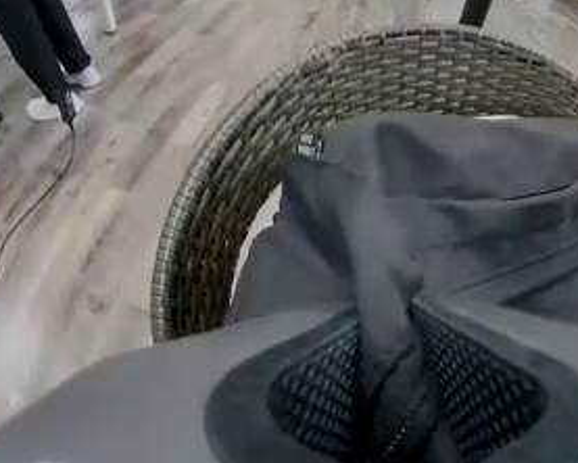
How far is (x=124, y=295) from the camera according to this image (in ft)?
3.12

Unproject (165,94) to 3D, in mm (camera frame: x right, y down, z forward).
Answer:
(-565, -558, 1333)

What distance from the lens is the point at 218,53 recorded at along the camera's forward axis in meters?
1.49

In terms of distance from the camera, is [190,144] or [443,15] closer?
[190,144]

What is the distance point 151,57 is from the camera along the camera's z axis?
1483 mm

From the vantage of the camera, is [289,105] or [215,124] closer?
[289,105]

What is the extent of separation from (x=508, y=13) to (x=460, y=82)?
3.01 m

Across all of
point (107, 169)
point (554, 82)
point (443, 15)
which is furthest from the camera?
point (443, 15)

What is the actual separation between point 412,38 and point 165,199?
3.246 ft

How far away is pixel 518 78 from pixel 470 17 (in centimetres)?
61.1

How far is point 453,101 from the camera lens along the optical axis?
0.973 feet

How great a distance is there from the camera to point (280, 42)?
4.991 feet

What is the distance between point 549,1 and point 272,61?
13.163ft

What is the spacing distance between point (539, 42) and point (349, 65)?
266.5 cm

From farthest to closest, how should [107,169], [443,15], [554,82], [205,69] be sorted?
[443,15], [205,69], [107,169], [554,82]

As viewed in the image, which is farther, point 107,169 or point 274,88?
point 107,169

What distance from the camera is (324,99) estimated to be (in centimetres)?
27.8

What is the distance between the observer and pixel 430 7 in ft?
5.99

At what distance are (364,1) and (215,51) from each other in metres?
1.20

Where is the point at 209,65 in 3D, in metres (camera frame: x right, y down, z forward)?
(-0.422, -0.765, 1.433)

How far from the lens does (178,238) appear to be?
24.7cm

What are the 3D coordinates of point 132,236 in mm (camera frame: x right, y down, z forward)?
(-491, 31, 1034)

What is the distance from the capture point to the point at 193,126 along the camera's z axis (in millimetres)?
1236
